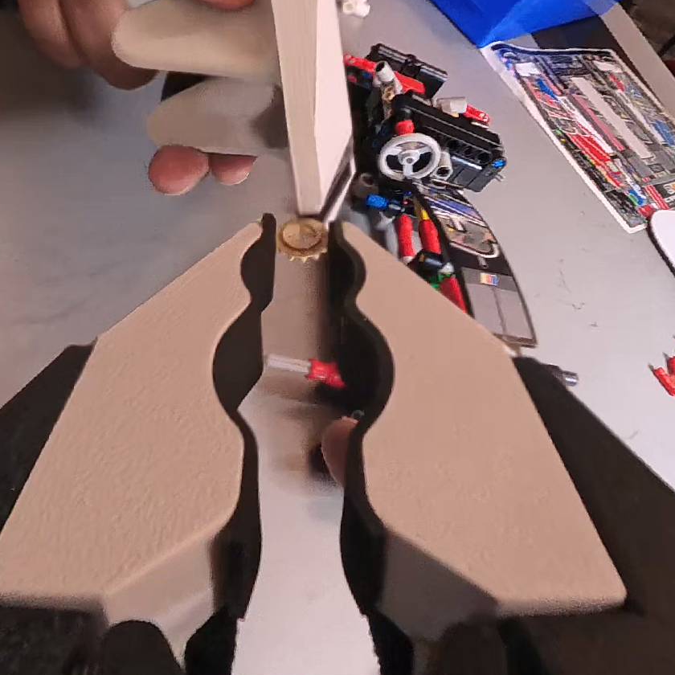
Between the surface at (19, 193) and the surface at (349, 517), the one that comes first in depth is the surface at (349, 517).
The surface at (19, 193) and the surface at (596, 296) are twenty-eight centimetres apart.
The distance between the lens and the surface at (589, 161) is forty-three centimetres.
Looking at the surface at (596, 296) and the surface at (129, 197), what sits nearer the lens is the surface at (129, 197).
